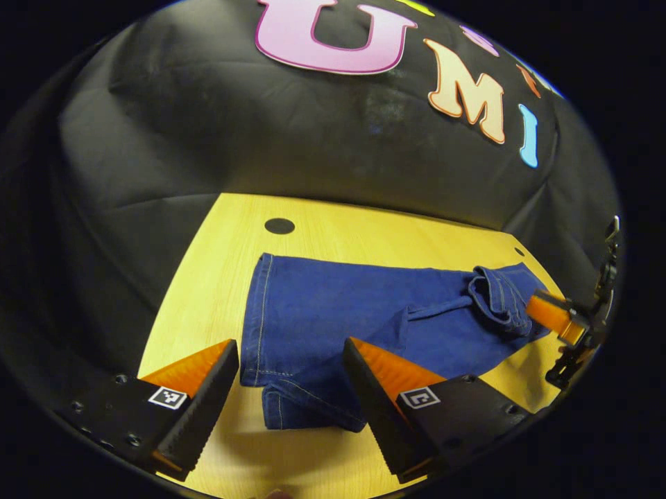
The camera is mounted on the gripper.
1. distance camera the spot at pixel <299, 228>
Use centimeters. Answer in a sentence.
The range from the camera to the spot at pixel <299, 228> is 38.0 centimeters.
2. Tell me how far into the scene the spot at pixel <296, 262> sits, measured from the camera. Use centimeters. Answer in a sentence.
Relative to the camera, the spot at pixel <296, 262> sits at a depth of 27.9 centimeters.
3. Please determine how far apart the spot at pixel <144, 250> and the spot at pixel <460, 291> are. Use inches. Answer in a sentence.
Measured in 3D, the distance from the spot at pixel <144, 250> to the spot at pixel <460, 291> is 27.4 inches.
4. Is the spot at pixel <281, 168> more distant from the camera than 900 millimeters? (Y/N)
N
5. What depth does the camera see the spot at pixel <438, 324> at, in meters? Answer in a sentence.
From the viewpoint of this photo, the spot at pixel <438, 324> is 0.235 meters away.
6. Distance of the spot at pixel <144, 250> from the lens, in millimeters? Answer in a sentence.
The camera sees the spot at pixel <144, 250> at a depth of 419 millimeters.
